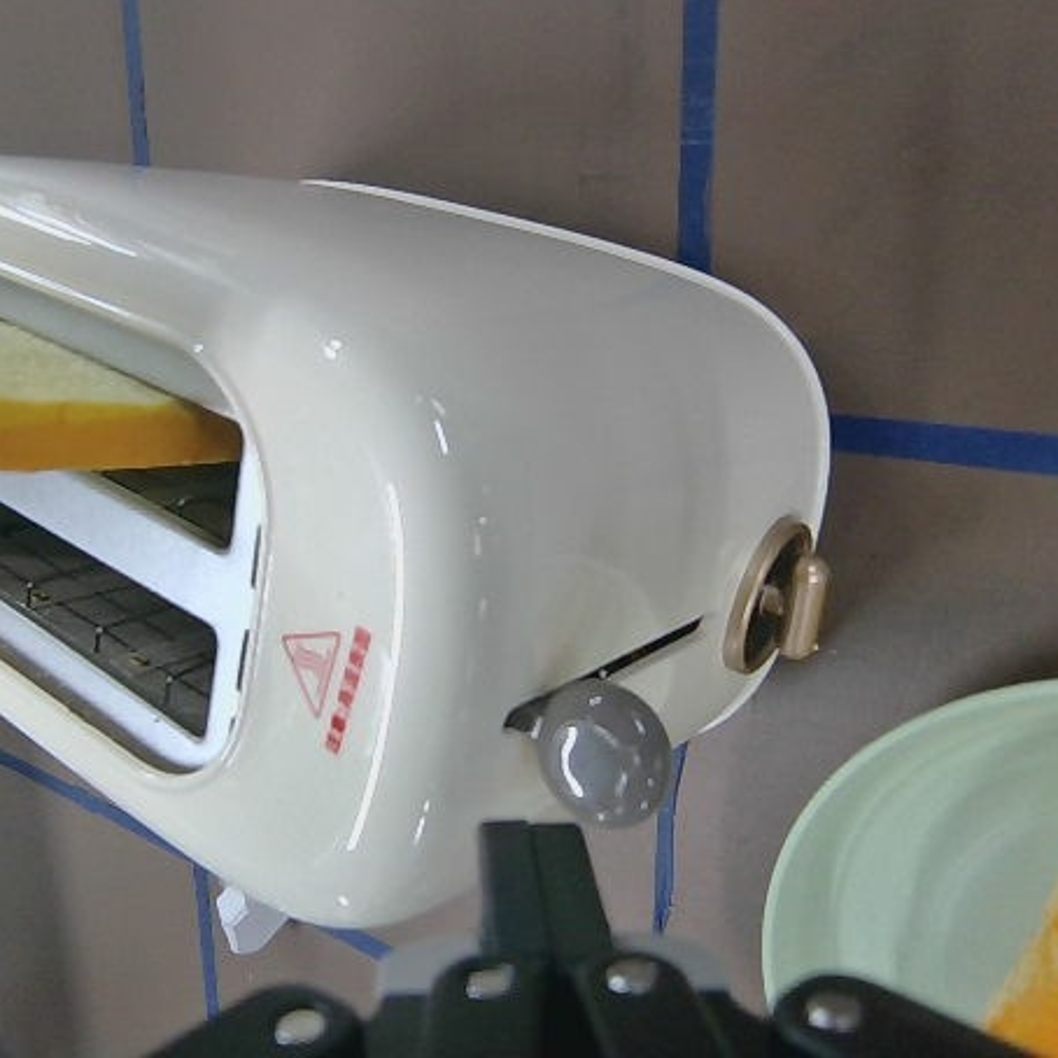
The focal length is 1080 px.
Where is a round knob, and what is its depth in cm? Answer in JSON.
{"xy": [602, 742], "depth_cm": 17.6}
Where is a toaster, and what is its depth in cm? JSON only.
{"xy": [499, 546], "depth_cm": 17.0}
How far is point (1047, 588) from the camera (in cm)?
26.6
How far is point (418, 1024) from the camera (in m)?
0.113
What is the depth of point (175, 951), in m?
0.557
